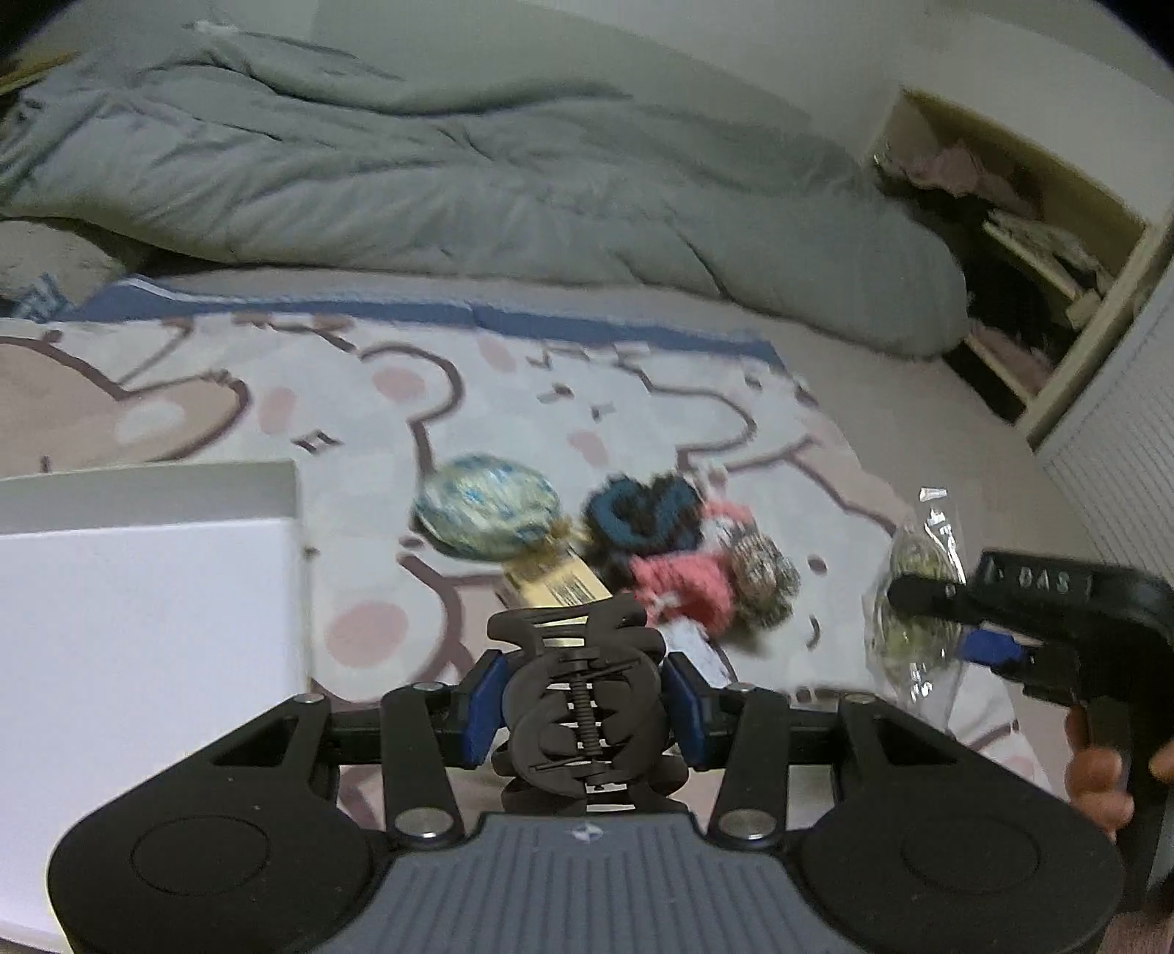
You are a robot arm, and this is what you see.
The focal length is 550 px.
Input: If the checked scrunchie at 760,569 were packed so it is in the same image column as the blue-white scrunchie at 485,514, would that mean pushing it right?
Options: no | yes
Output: no
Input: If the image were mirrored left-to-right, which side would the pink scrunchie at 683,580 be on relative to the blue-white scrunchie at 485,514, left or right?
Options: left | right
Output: left
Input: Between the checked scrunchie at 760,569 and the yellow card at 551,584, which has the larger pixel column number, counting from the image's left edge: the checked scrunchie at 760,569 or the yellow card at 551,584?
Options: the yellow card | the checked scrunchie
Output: the checked scrunchie
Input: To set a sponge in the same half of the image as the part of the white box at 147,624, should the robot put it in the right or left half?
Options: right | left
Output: left
